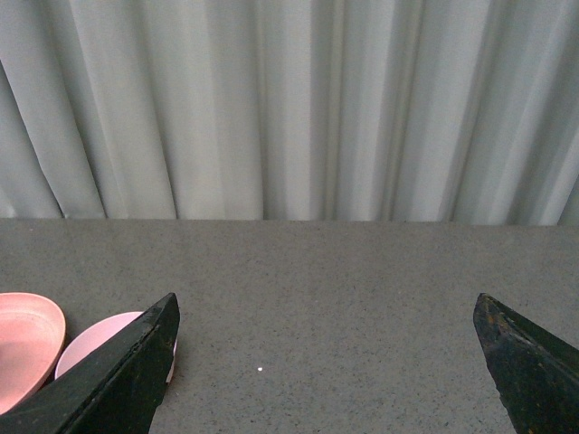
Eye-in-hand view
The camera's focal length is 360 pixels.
[INFO] the surface at (71, 136) depth from viewpoint: 0.628m
[INFO] the surface at (518, 60) depth from viewpoint: 0.583m
[INFO] the surface at (78, 18) depth from viewpoint: 0.515m
[INFO] the surface at (279, 69) depth from viewpoint: 0.592m
[INFO] the surface at (120, 388) depth from viewpoint: 0.072m
[INFO] the surface at (225, 278) depth from viewpoint: 0.561m
[INFO] d(the surface at (518, 60), the surface at (78, 18)): 0.684m
